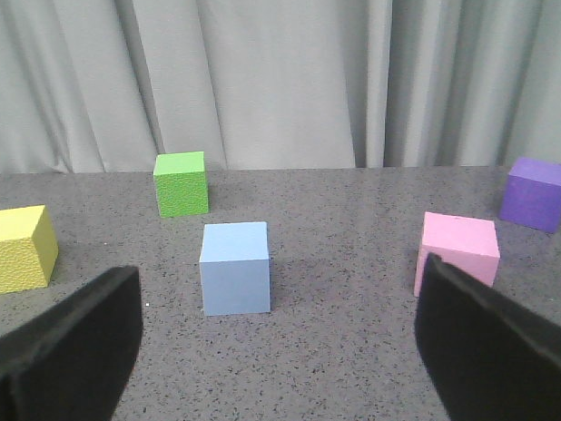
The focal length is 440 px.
The z-distance from the camera to point x=96, y=332 is 0.082 meters.
Between point x=205, y=286 and point x=273, y=60, the greater distance from the camera belongs to point x=273, y=60.
The straight-line distance between point x=231, y=317 and point x=178, y=362 is 0.063 meters.
Point x=178, y=362 is at a depth of 0.366 meters.
Checking point x=231, y=317 against point x=73, y=246, the one with less depth is point x=231, y=317.
The camera sees point x=517, y=178 at a depth of 0.505 meters.
